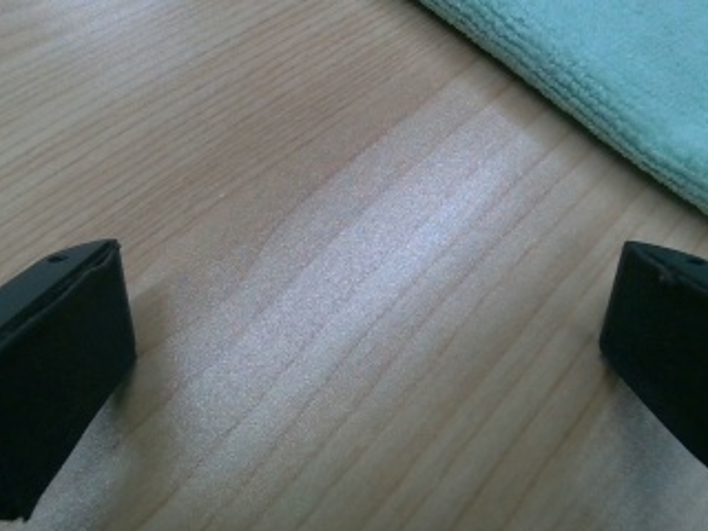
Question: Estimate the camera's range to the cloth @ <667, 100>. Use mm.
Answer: ~115 mm.

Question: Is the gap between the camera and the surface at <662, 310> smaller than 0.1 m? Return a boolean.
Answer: True

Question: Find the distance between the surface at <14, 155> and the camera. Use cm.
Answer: ~11.0 cm.

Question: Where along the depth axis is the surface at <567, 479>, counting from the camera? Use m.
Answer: ~0.089 m.

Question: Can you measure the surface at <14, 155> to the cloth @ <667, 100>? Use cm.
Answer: ~15.5 cm.

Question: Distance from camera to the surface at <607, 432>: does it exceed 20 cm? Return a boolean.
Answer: False

